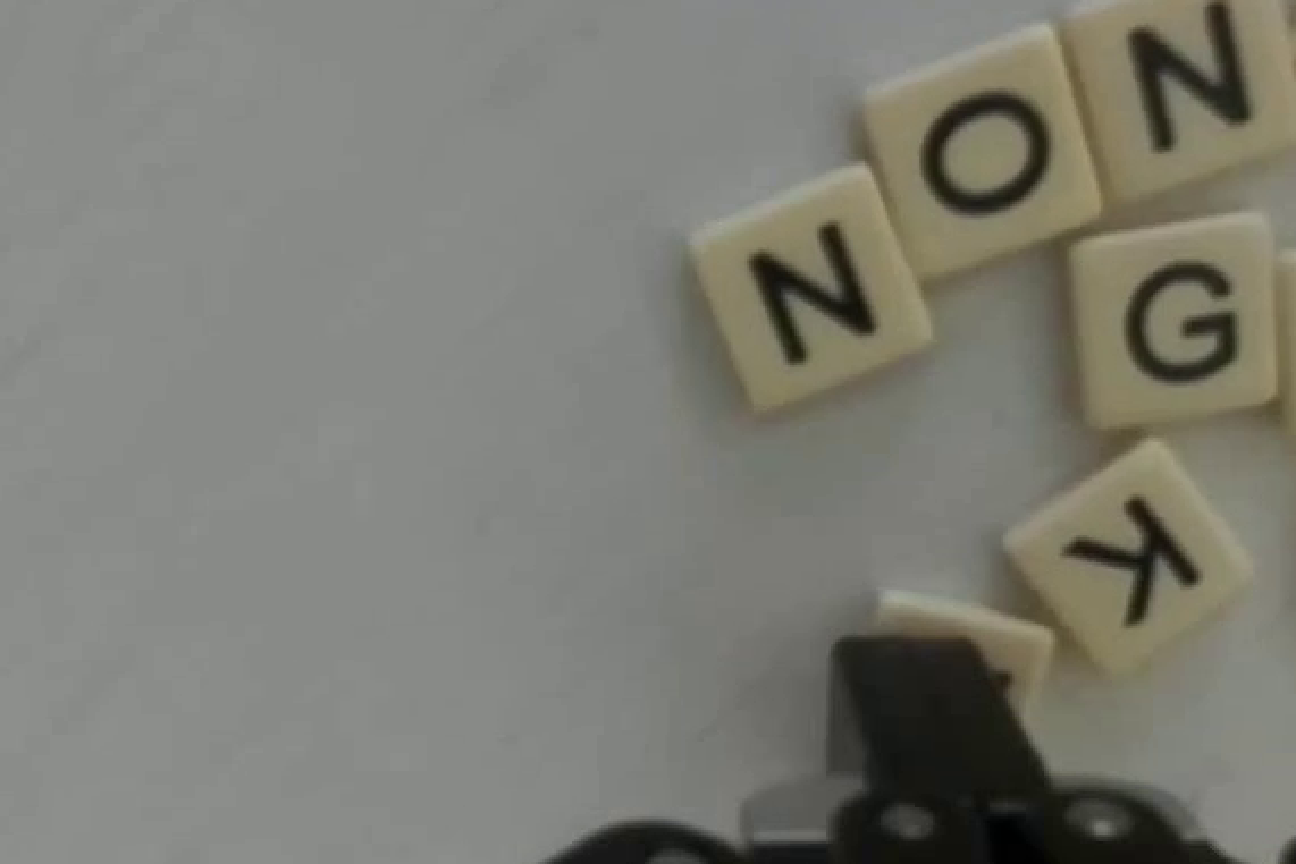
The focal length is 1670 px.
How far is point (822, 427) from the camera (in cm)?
16.8
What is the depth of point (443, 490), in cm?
17.1
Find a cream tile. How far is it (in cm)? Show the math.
Pixel: (804, 277)
Edges: (719, 327), (899, 252)
Span in the image = √((899 - 719)² + (327 - 252)²) = 195 px
Physical span ≈ 1.9 cm
Depth = focal length · physical span / span in the image = 1670 · 1.9 / 195 = 16.3 cm
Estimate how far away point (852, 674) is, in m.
0.159
